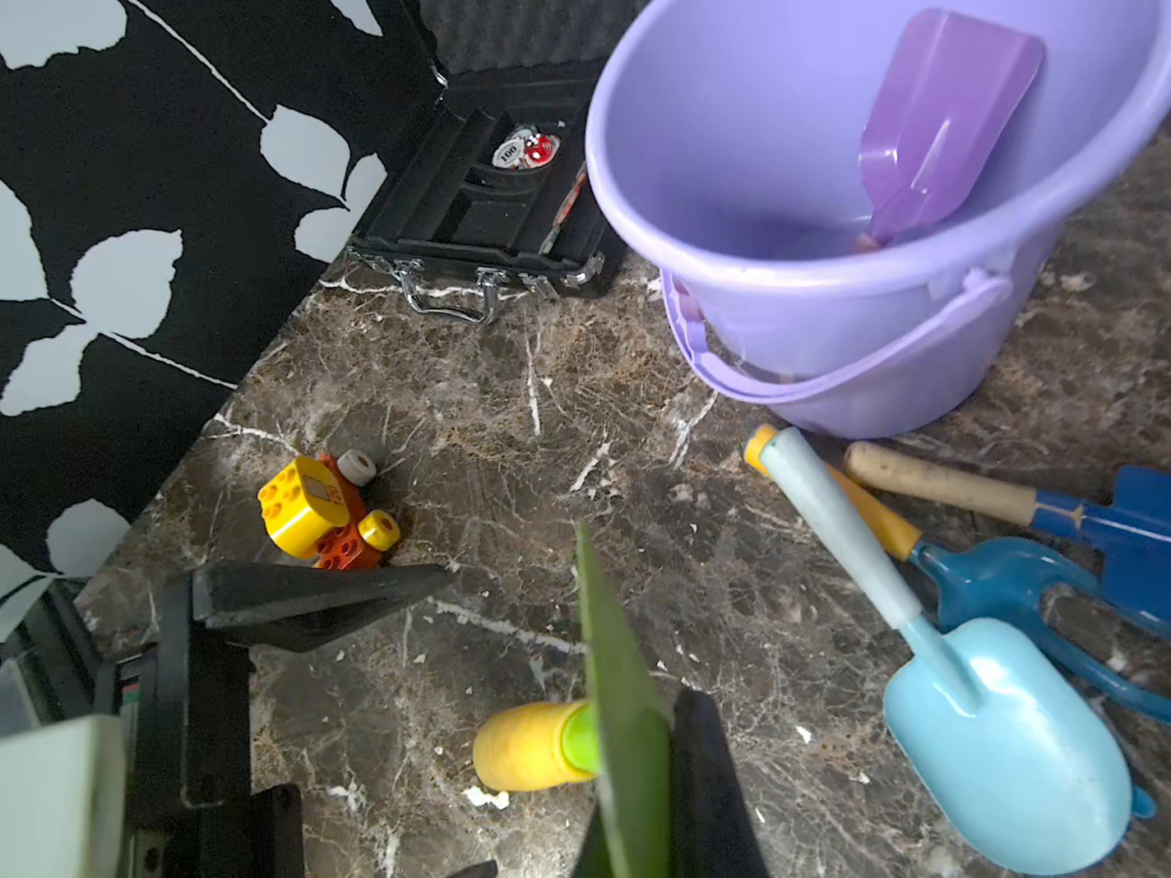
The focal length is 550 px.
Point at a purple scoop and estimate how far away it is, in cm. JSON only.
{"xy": [962, 67], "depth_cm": 26.0}
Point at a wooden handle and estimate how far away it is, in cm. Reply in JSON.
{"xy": [891, 472], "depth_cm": 29.2}
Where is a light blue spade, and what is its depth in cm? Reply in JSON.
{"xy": [1011, 752], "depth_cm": 23.9}
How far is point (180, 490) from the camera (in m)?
0.52
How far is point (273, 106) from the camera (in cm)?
56.3
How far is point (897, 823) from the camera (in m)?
0.25
